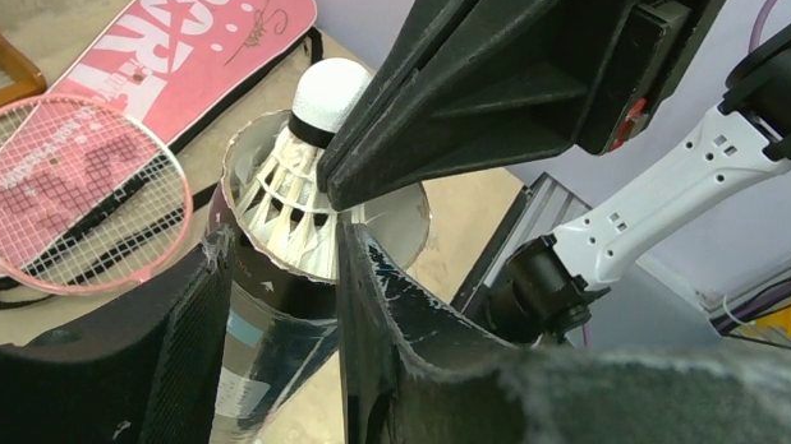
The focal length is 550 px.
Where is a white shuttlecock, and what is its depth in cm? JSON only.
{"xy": [288, 217], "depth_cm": 15.7}
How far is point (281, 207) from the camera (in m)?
0.160
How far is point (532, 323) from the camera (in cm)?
56.9
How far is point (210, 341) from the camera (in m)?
0.100
